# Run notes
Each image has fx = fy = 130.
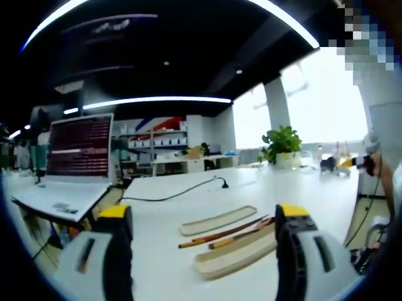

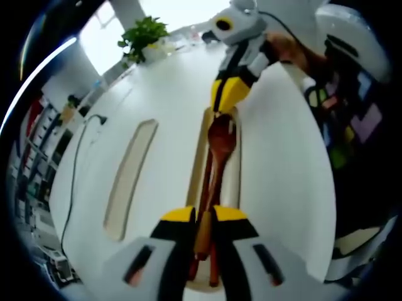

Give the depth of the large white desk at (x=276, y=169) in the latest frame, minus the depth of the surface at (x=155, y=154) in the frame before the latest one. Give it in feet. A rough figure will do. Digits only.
-15
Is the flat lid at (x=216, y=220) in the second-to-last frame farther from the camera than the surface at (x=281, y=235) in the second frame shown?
yes
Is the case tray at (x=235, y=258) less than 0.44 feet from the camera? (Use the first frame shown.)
no
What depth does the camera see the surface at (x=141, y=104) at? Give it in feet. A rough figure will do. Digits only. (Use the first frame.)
14
